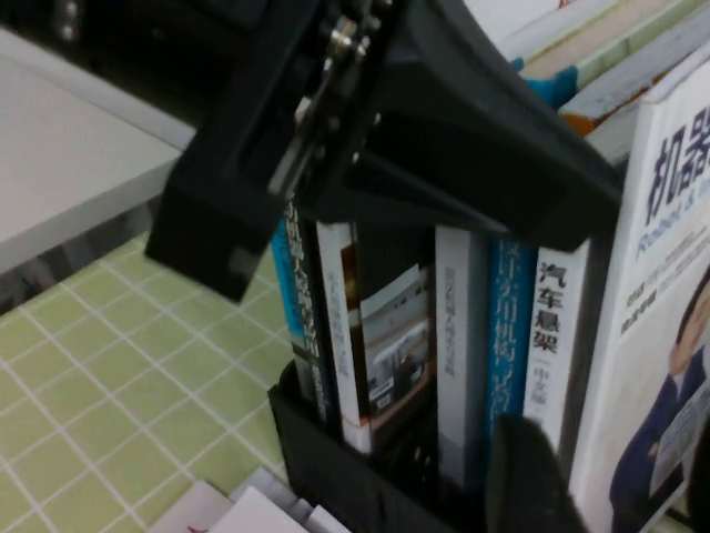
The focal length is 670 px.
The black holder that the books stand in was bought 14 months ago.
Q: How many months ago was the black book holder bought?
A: The black book holder was bought 14 months ago.
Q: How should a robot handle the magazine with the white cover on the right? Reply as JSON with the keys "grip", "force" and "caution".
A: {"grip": "pinch it across its thickness, near the spine", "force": "gentle but firm", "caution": "avoid bending or creasing the cover"}
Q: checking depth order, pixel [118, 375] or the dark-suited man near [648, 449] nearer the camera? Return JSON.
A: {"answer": "dark-suited man near [648, 449]"}
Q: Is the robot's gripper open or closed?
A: It's open.
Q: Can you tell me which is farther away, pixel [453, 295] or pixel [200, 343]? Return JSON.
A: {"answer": "pixel [200, 343]"}
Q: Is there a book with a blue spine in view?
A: Yes, there is.
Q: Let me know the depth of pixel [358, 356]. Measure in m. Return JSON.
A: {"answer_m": 0.290}
